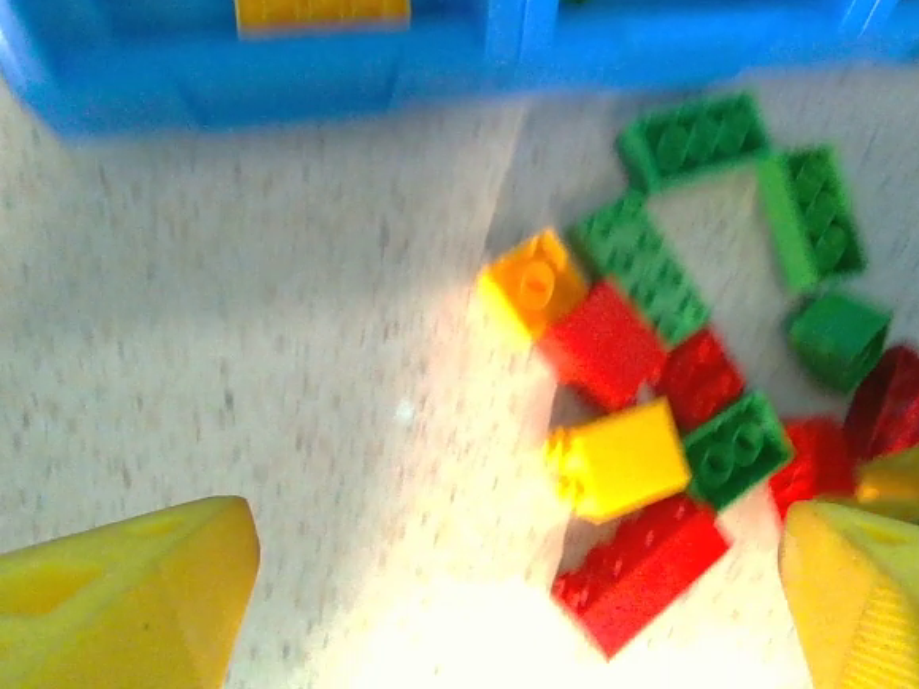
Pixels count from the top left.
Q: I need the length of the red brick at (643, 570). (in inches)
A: Approximately 2.4 in.
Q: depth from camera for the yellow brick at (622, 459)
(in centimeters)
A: Approximately 22.3 cm.
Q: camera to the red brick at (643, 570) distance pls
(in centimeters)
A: Approximately 21.9 cm.
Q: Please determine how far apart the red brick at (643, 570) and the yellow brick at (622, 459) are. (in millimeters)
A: Approximately 39 mm.
